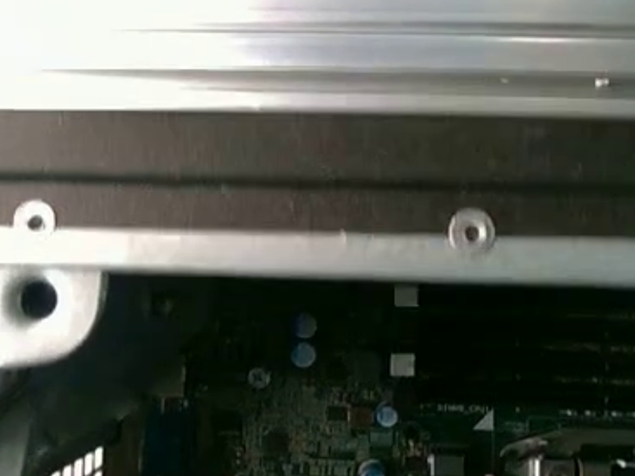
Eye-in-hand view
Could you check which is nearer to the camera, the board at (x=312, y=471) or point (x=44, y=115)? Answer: point (x=44, y=115)
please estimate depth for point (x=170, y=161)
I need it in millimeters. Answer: 78
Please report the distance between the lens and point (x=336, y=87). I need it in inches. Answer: 10.0
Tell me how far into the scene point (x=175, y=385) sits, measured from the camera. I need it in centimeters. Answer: 20.3
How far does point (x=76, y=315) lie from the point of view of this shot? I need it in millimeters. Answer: 81
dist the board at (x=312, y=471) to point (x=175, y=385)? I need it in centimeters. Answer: 5.4
